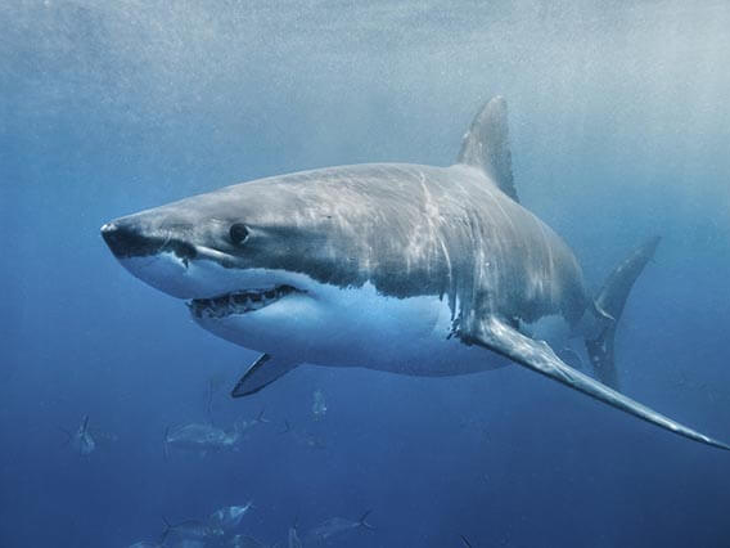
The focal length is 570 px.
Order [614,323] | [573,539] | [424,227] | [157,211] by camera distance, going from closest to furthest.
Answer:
1. [157,211]
2. [424,227]
3. [614,323]
4. [573,539]

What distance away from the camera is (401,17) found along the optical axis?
2115 cm

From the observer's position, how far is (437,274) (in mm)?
3565

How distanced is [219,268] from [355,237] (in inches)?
35.8

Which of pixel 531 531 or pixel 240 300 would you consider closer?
pixel 240 300

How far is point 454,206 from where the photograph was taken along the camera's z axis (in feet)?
14.0

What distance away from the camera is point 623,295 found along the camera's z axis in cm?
776

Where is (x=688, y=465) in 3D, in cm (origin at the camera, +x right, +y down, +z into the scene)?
(785, 464, 1416)

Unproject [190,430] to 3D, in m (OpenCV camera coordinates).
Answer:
(-3.57, 3.20, 11.60)

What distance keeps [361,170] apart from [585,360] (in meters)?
21.8

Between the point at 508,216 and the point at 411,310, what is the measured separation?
6.89ft

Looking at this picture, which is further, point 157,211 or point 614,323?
point 614,323

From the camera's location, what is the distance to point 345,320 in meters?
3.07

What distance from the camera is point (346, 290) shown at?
2969mm

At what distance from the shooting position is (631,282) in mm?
7719

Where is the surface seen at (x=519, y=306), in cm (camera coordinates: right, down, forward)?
(125, 26, 465)

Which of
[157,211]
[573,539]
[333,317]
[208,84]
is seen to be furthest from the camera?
[208,84]

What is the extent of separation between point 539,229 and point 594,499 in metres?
10.1

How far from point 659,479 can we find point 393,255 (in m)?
13.4

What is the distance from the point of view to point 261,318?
2.72m

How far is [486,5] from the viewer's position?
20648 mm

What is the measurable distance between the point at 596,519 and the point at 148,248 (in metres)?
13.3

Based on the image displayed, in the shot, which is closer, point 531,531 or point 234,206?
point 234,206
